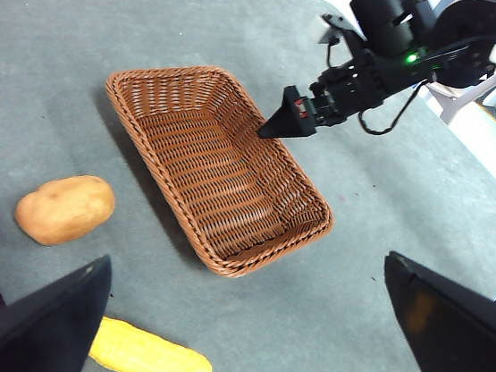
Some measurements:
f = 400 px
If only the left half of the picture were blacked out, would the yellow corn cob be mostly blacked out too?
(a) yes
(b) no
a
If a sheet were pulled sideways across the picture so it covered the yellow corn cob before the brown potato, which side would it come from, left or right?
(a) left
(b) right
b
